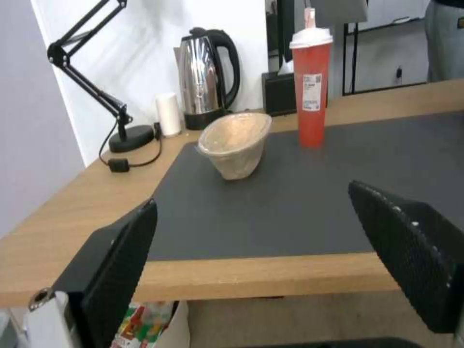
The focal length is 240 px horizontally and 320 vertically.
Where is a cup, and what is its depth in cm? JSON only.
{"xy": [310, 45], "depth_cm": 46.0}
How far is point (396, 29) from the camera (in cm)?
275.7
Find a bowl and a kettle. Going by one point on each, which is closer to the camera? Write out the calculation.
Bowl: pixel (231, 152), depth ≈ 40.8 cm
Kettle: pixel (207, 100), depth ≈ 77.4 cm
Depths: 40.8 < 77.4
Closer: bowl
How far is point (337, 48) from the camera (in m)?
2.65
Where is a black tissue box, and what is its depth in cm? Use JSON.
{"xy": [279, 100], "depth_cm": 76.8}
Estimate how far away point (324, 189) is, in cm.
41.2
